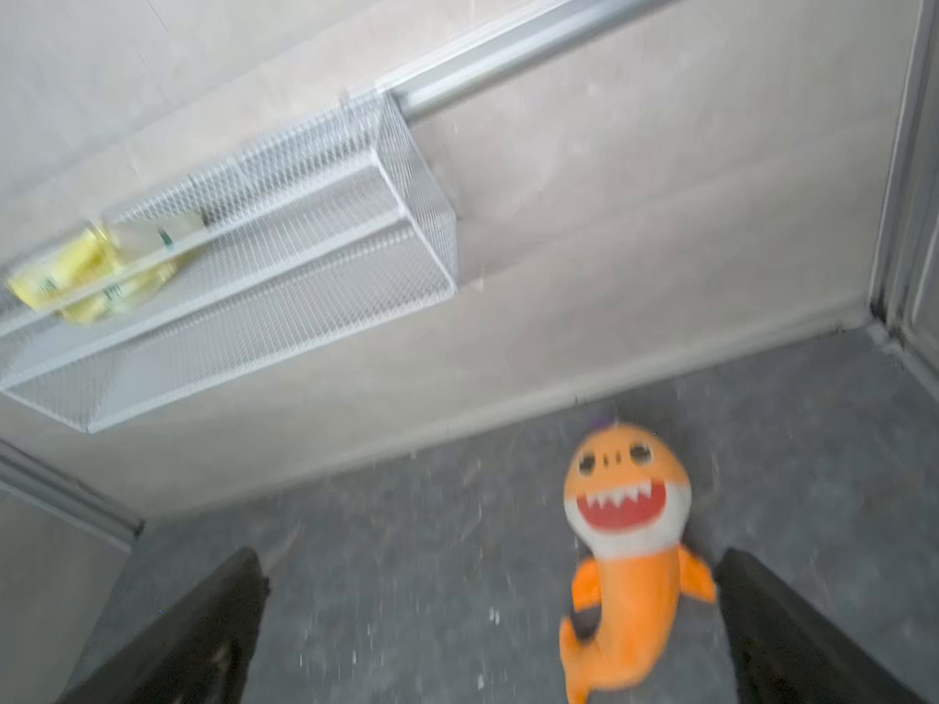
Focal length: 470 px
Q: The orange shark plush at [627, 534] — how far ahead of the fingertips along the approach axis?
A: Close to 223 millimeters.
Q: Is the orange shark plush at [627, 534] located at the right of the gripper, in this picture?
A: Yes.
